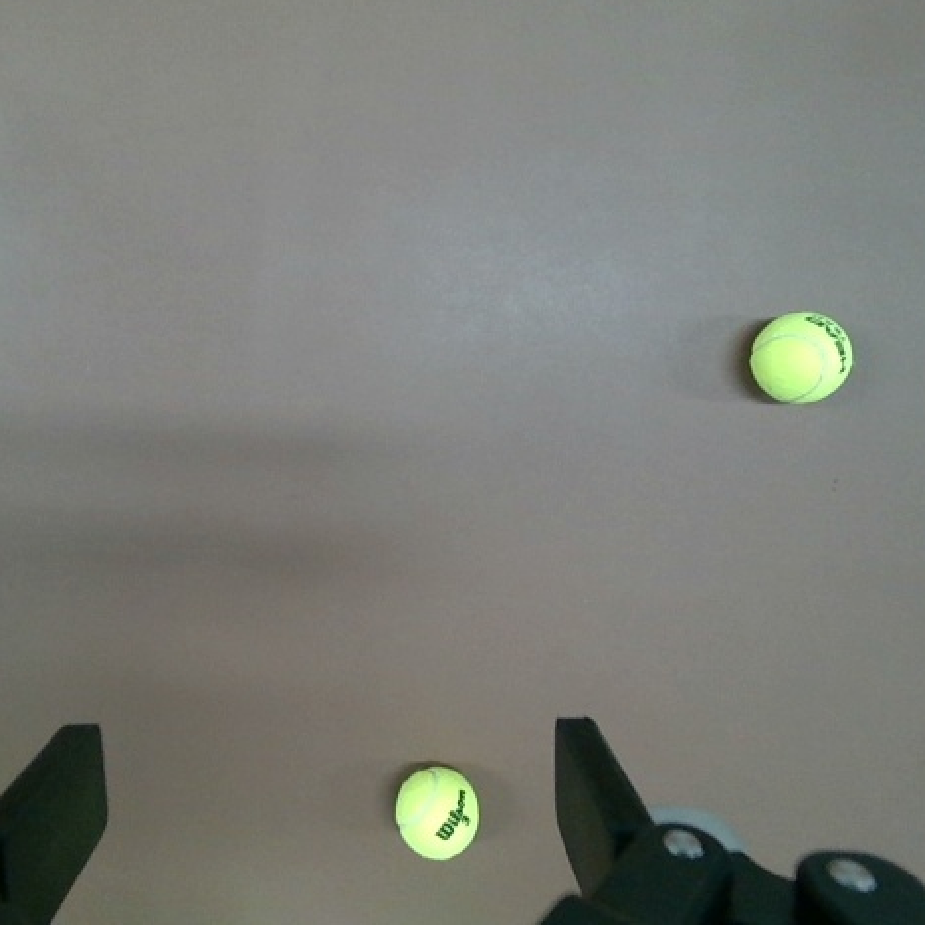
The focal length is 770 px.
Please check if the tennis ball seen at column 436, row 811's width goes beyond 10 cm. (yes/no)
Answer:
No.
I want to know how far the tennis ball seen at column 436, row 811 is from the camera. Report lengths in cm. Just the number.
Answer:
60.5
